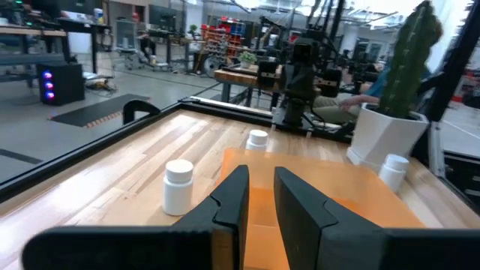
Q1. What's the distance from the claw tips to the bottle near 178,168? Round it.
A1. 9 in

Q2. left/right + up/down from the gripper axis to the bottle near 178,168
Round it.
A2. left by 4 in / down by 4 in

